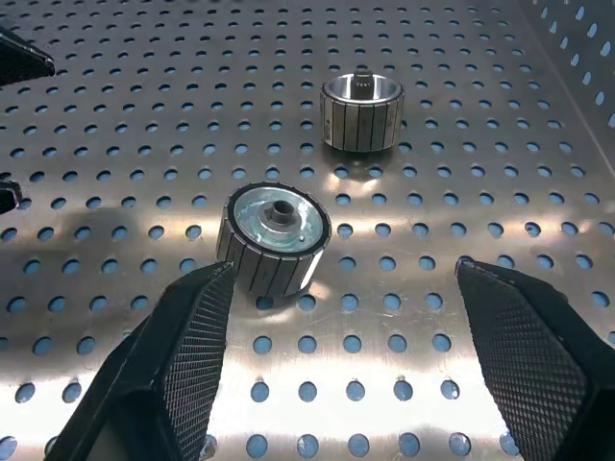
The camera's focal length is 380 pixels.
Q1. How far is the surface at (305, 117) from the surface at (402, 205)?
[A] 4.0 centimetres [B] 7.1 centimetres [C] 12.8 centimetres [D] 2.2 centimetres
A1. B

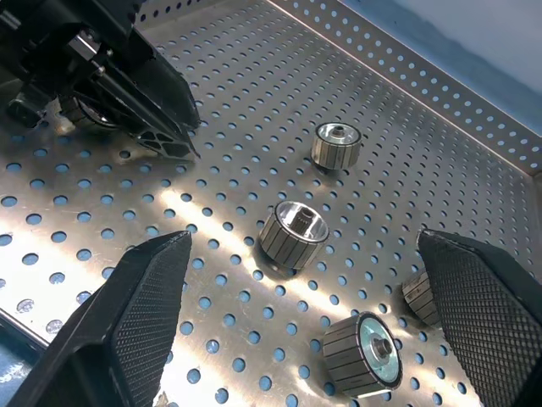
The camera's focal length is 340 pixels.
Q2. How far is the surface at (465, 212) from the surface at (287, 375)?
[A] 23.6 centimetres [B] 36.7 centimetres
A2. A

